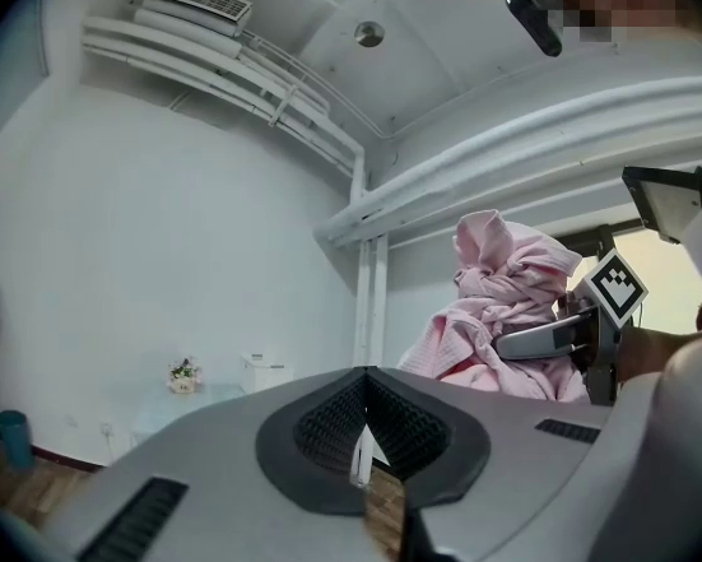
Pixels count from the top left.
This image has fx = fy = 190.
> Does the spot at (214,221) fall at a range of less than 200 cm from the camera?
yep
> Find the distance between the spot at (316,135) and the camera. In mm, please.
1320 mm
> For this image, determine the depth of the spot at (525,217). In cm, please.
81.9 cm
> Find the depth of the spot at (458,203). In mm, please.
1042 mm
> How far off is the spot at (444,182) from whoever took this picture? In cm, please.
89.4 cm
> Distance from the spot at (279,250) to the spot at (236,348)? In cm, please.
70.9 cm
